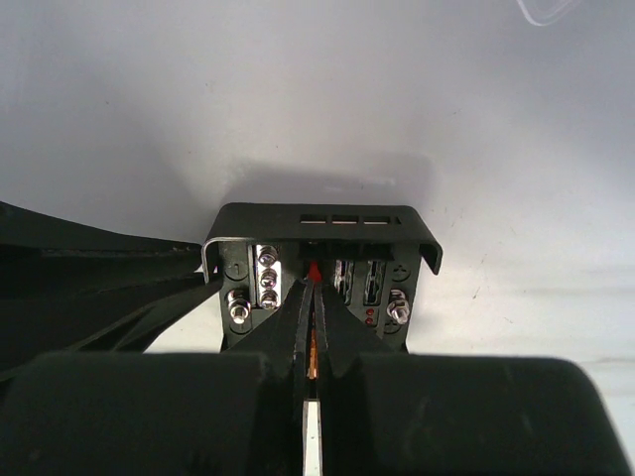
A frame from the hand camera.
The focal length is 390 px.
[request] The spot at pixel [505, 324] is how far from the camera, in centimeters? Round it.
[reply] About 21 centimeters.
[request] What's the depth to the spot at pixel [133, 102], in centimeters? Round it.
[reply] About 14 centimeters.
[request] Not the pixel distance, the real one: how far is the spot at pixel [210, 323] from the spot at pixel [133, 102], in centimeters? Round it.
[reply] About 11 centimeters.
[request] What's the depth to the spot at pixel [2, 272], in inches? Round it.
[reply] About 4 inches.
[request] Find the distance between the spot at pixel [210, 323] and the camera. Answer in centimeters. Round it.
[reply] About 20 centimeters.
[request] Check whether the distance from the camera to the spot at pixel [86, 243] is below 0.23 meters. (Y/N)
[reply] Y.
